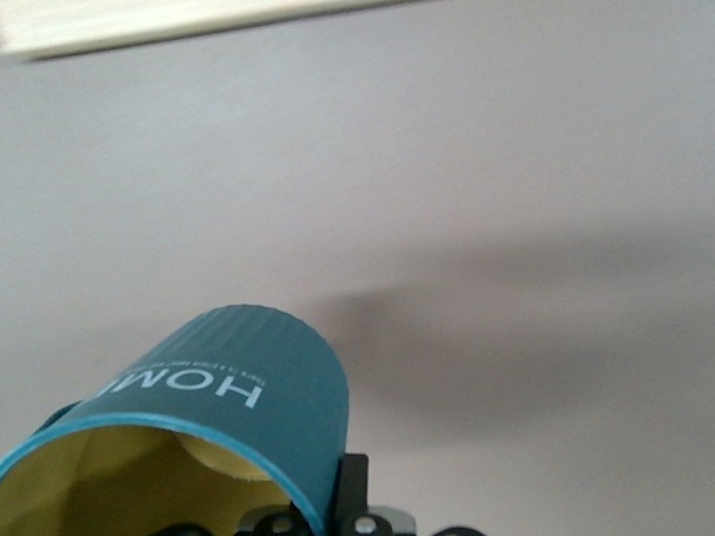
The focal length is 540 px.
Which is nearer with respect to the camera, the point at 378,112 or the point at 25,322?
the point at 378,112

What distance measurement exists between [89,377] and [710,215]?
391 mm

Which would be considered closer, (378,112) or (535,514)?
(378,112)

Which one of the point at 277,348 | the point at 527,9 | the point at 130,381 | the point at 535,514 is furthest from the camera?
the point at 535,514

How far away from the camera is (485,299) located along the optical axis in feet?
1.04

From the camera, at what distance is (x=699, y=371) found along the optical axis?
31.6cm

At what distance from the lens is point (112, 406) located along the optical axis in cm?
11.2

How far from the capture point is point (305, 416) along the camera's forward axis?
0.440 ft

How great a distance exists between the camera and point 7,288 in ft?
1.12

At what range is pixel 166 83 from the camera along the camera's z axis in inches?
12.19

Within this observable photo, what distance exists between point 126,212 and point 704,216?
1.106ft

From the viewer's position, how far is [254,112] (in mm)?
309

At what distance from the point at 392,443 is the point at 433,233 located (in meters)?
0.14

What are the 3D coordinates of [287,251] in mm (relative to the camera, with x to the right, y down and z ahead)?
(-42, -10, 322)

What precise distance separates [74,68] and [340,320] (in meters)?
0.21

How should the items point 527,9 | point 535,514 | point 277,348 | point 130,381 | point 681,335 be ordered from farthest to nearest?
1. point 535,514
2. point 681,335
3. point 527,9
4. point 277,348
5. point 130,381

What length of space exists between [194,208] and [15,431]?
0.20 meters

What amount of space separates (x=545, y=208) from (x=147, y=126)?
0.766 feet

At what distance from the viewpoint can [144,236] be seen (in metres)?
0.33

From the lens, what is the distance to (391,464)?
343 mm

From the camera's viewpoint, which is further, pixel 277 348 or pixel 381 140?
pixel 381 140

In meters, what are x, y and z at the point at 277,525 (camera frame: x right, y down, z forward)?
(-0.017, 0.056, 0.115)

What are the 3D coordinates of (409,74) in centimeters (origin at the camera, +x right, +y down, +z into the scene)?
(2.9, -10.7, 29.8)
